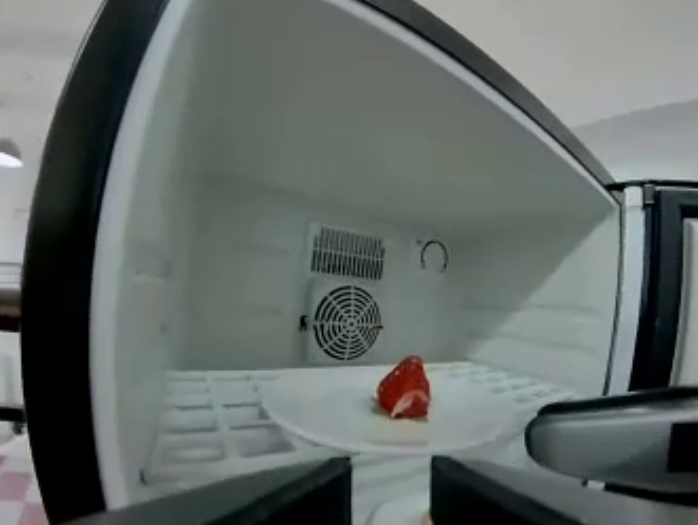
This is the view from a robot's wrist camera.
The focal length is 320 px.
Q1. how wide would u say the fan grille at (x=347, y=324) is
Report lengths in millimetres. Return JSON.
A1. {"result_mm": 80}

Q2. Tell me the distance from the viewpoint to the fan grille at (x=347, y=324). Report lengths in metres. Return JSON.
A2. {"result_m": 0.331}

